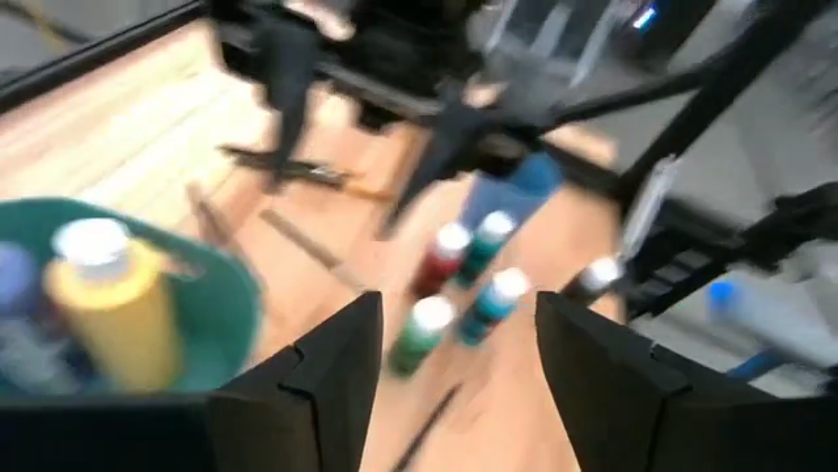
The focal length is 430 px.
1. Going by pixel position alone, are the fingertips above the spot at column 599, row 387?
yes
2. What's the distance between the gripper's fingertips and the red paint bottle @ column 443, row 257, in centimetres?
28.4
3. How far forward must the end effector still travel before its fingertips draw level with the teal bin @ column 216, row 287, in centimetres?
18.0
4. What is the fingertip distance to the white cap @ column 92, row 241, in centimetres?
21.6
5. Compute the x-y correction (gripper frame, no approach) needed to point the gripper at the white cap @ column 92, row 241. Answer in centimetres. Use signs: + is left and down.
(+18.5, +2.1)
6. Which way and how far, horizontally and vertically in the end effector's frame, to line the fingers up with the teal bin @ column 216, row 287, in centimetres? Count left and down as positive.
(+16.1, +8.2)
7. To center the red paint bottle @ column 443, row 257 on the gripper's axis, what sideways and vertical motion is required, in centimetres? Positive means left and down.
(-0.8, +9.4)
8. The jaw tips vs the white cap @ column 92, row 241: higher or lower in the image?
lower
